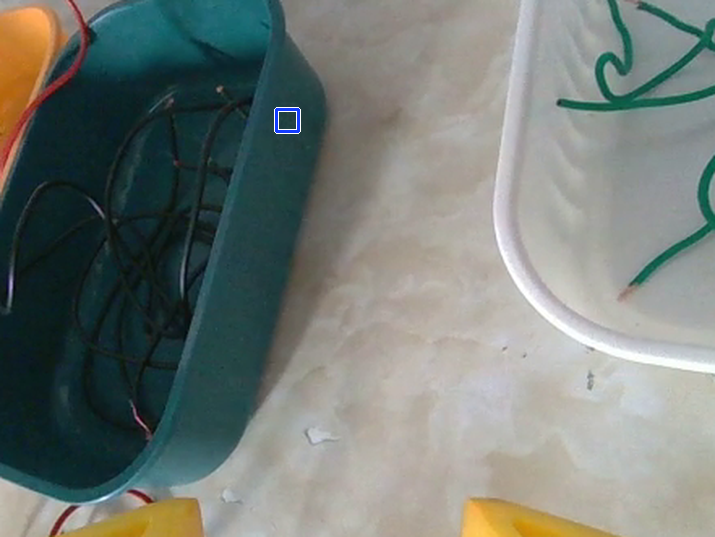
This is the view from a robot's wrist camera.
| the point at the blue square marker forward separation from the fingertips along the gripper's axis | 21.7 centimetres. |
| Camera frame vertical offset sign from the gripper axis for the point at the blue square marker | Up. |
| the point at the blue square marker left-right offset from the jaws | Left 1.7 centimetres. |
